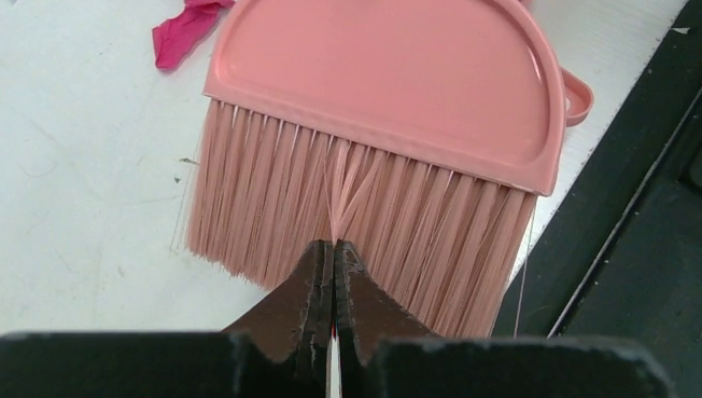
Operator: From the camera, how far is pixel (650, 181)? No need to be exact. Write numbers in words.
Robot: eleven inches
Operator: Next, the distance between pixel (180, 176) and pixel (48, 41). No need to be exact. Write numbers in words.
Robot: seven inches
Operator: Of pixel (180, 176) and pixel (620, 396), which is a longer way from the camera?
Robot: pixel (180, 176)
Operator: Where along the depth axis is pixel (565, 211), counting from the camera? No need to be exact. Write numbers in words.
Robot: twelve inches
Operator: What depth would a depth sensor at the camera report for pixel (239, 56)? No need to be exact. Write numbers in words.
Robot: six inches
Operator: As seen in the photo, which lies farther from the camera: pixel (649, 182) or pixel (48, 41)?
Robot: pixel (48, 41)
